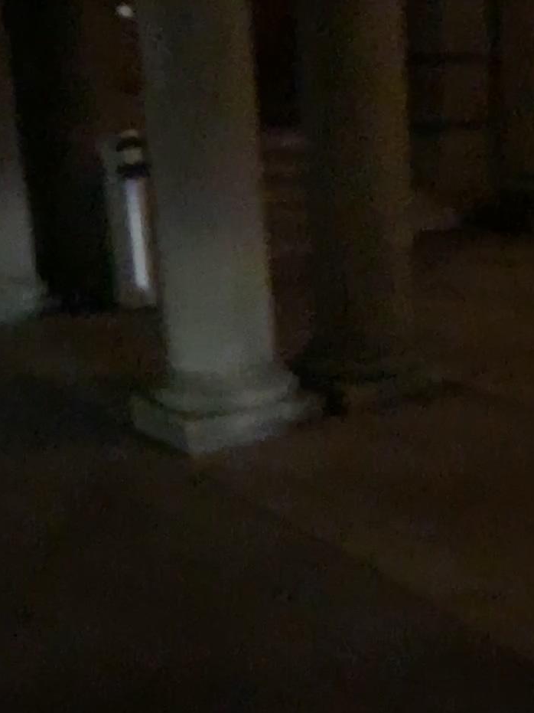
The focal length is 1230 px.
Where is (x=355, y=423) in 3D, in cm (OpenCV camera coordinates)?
(33, 25, 465)

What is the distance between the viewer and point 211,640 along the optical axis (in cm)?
307

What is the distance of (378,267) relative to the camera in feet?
16.2

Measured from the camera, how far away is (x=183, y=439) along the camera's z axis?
4544 millimetres

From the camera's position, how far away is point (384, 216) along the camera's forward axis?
4.89m

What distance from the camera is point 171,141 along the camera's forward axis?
4.50 m

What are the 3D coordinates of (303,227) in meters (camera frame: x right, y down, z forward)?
(0.15, -0.52, 4.99)

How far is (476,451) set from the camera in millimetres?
4242

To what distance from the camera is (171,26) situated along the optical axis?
4367mm

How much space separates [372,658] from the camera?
2.92m

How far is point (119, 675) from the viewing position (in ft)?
9.61
